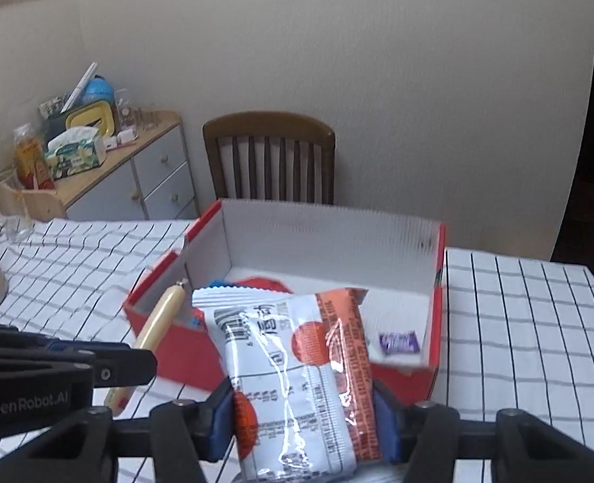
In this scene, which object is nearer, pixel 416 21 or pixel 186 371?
pixel 186 371

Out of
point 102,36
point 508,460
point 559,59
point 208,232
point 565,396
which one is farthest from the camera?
point 102,36

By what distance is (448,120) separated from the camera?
1084 millimetres

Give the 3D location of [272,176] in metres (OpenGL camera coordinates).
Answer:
(-0.078, 0.211, -1.282)

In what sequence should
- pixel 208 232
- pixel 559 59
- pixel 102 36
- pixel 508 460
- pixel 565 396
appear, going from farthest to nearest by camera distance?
pixel 102 36
pixel 559 59
pixel 208 232
pixel 565 396
pixel 508 460

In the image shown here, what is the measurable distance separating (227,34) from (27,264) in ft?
2.77

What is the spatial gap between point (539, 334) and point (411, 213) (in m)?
0.89

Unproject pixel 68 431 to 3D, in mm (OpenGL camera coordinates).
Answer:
(-52, -41, -72)

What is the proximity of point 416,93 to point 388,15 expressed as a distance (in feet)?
0.80

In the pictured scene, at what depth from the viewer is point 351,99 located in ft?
3.67

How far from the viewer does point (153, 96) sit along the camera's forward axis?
1223 mm

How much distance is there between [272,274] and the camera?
53.9 centimetres

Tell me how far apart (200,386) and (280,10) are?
3.377ft

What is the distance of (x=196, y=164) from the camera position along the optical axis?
1335 millimetres

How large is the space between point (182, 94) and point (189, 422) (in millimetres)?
1280

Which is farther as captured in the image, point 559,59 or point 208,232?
point 559,59

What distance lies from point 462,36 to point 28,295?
3.853 feet

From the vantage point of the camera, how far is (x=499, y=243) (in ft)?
4.10

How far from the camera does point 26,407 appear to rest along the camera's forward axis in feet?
0.30

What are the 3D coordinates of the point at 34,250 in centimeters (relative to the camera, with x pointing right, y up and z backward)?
(-51.8, -0.1, -66.5)

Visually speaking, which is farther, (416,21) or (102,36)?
(102,36)

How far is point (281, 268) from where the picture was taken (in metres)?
0.53

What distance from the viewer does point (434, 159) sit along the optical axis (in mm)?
1159
